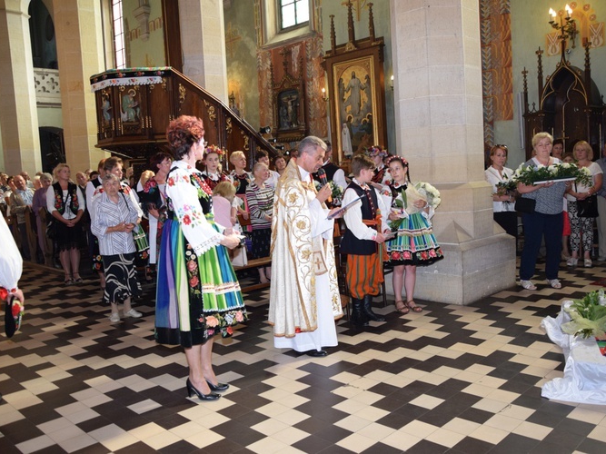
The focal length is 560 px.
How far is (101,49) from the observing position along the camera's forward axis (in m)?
12.7

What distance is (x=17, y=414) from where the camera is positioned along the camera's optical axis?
391cm

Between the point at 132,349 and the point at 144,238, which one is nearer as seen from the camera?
the point at 132,349

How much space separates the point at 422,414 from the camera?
3.51 metres

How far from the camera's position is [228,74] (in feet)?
59.7

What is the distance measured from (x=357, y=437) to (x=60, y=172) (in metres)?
6.49

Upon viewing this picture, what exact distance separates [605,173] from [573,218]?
0.86m

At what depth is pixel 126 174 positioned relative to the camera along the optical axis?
1071 centimetres

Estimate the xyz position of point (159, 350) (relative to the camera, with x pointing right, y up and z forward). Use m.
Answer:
(-1.32, -1.14, 5.19)

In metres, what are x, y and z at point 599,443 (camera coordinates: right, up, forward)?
(1.61, -1.18, 3.02)

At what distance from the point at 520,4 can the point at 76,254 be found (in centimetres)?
970

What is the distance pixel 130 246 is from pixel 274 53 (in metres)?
11.6

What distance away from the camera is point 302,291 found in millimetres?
4575

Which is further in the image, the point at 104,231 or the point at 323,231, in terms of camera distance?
the point at 104,231

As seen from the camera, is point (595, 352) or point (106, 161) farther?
point (106, 161)

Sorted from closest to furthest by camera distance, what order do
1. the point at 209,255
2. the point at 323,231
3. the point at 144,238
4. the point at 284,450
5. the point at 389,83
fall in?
the point at 284,450, the point at 209,255, the point at 323,231, the point at 144,238, the point at 389,83

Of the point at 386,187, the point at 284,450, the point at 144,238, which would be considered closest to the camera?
the point at 284,450

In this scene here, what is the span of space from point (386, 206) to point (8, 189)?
10.1 meters

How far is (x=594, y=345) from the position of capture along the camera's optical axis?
12.4 ft

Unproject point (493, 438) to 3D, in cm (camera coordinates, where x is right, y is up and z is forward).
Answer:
(108, -119, 315)

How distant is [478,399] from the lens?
3.68 metres

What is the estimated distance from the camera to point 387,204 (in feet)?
18.2

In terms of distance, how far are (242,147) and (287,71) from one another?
25.5 feet
